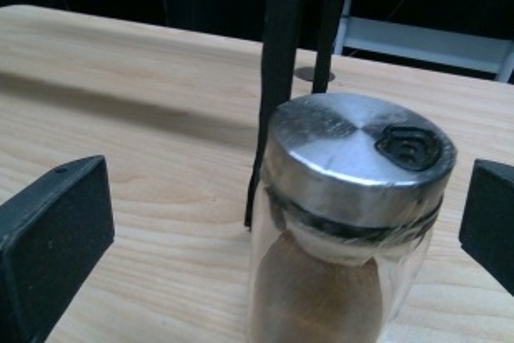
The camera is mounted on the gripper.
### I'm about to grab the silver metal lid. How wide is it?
49 mm

